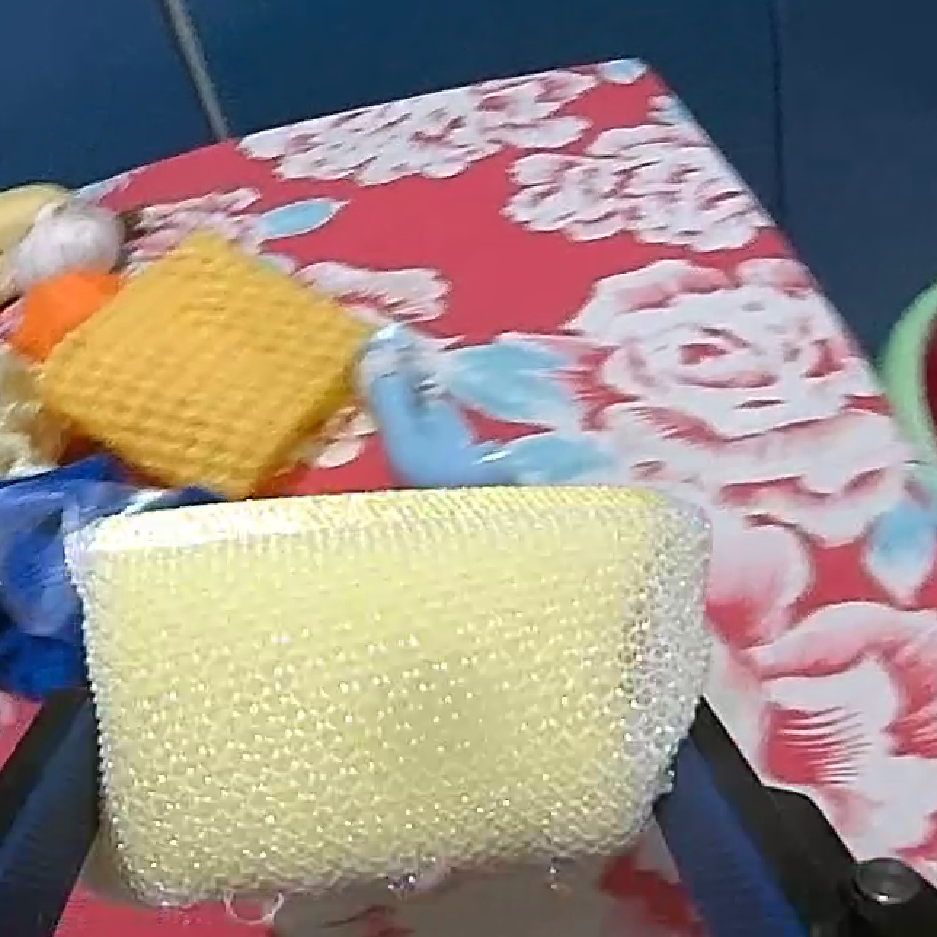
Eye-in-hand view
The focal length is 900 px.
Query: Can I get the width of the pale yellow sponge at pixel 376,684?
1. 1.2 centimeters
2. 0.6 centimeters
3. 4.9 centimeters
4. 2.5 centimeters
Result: 3
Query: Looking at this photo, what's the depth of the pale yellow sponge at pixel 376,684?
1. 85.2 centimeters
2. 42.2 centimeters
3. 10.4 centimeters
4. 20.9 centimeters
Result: 3
